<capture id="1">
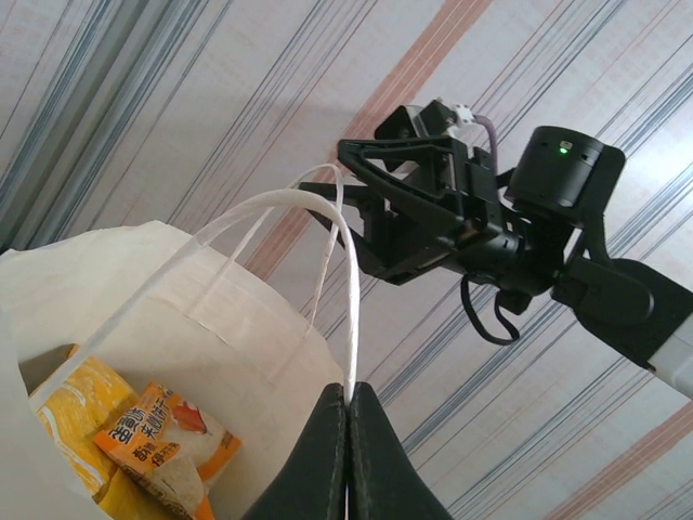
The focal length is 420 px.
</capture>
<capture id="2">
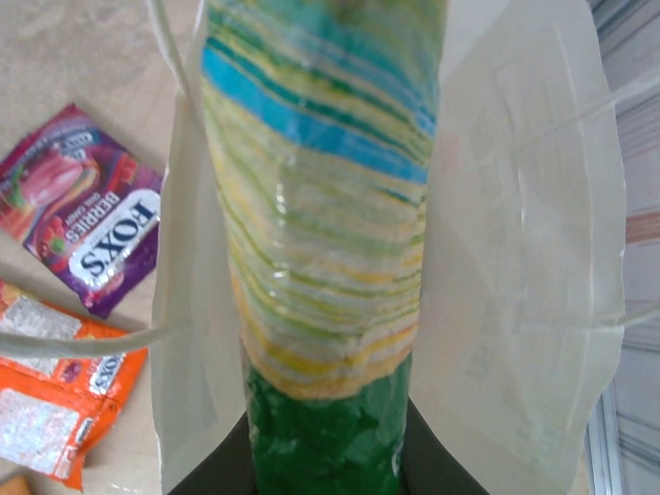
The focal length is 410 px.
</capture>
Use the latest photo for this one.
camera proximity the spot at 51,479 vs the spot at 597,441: the spot at 51,479
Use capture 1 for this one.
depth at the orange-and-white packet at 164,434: 9.3 inches
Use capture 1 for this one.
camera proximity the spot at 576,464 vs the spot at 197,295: the spot at 197,295
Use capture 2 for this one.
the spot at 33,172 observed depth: 13.6 inches
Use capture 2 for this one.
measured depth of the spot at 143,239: 14.0 inches
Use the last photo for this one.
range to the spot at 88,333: 13.6 inches
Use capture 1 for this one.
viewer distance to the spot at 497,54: 16.9 inches
